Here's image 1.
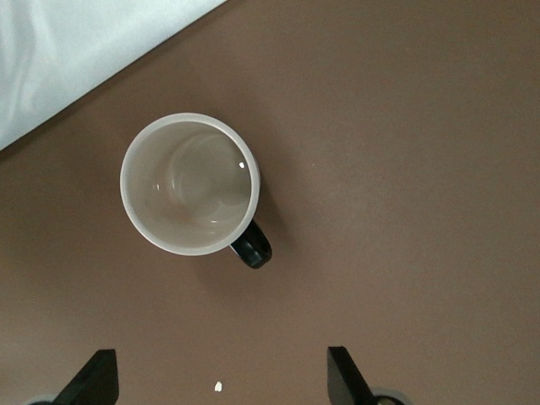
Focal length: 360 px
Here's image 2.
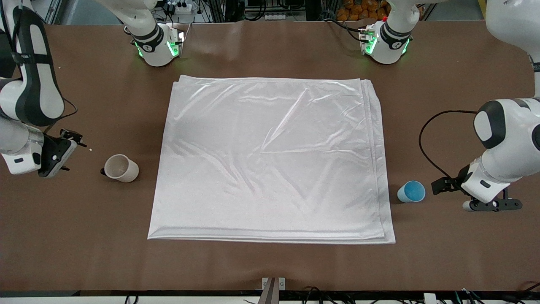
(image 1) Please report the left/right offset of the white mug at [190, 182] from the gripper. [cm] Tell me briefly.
Close to 4 centimetres to the left.

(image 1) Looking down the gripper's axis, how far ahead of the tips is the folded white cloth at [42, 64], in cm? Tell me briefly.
About 18 centimetres along the axis.

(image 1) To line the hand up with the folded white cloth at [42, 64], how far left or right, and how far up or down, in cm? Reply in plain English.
17 centimetres to the left and 18 centimetres up in the gripper's frame.

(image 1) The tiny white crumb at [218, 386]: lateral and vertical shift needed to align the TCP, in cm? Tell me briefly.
Slide 2 centimetres to the left and 12 centimetres down.

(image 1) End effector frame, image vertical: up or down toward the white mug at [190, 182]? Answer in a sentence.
Shift up, then it points at the white mug at [190, 182].

